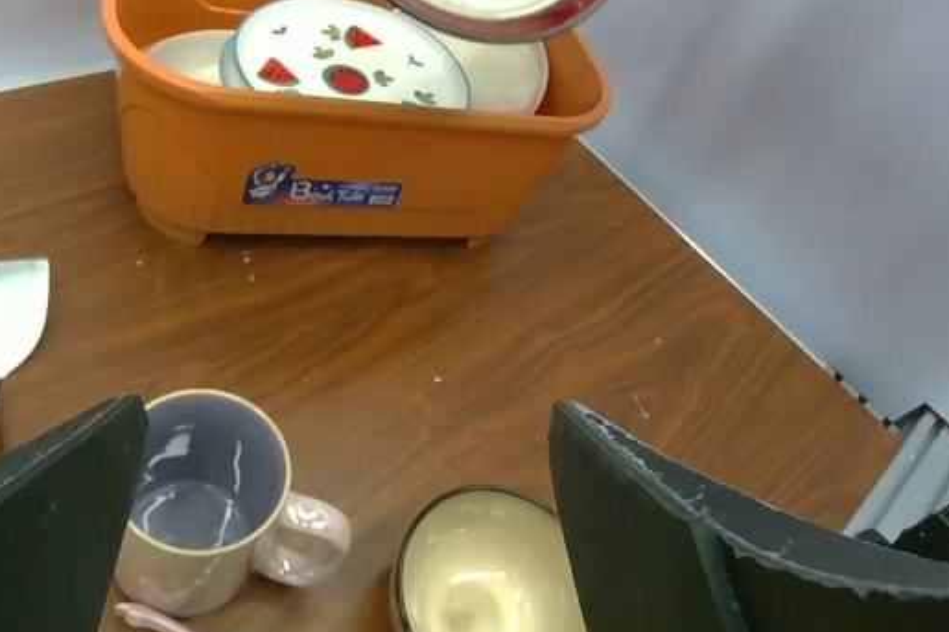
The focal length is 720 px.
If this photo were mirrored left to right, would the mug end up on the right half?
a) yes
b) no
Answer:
a) yes
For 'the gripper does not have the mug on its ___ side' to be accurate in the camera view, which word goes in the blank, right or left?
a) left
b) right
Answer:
b) right
